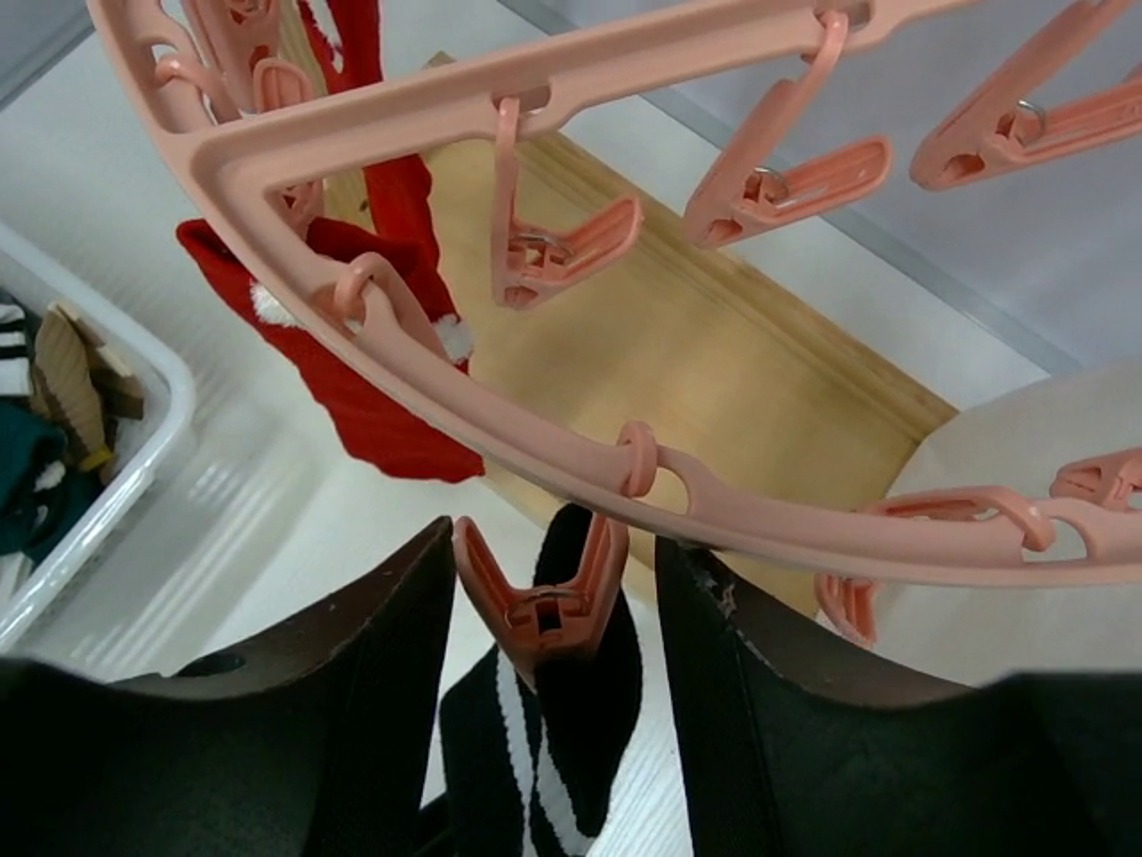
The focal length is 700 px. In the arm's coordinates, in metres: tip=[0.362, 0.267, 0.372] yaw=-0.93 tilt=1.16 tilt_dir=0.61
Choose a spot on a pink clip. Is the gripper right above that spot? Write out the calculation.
Pink clip: at (771, 197)
Where the gripper would land: (553, 529)
Error right in the picture ≈ 0.058 m
Error up in the picture ≈ 0.091 m
Picture right, in the arm's axes = (cos(yaw), sin(yaw)) = (cos(-0.93), sin(-0.93)) = (0.598, -0.802)
Picture up, in the arm's axes = (-sin(yaw), cos(yaw)) = (0.802, 0.598)
Move = error right * picture right + error up * picture up = 0.058 * (0.598, -0.802) + 0.091 * (0.802, 0.598) = (0.108, 0.008) m
Goal = tip + move = (0.362, 0.267) + (0.108, 0.008) = (0.470, 0.275) m
Length of the move = sqrt(0.108^2 + 0.008^2) = 0.108 m
Lined up (within 0.02 m)? 0.108 >= 0.02, so no
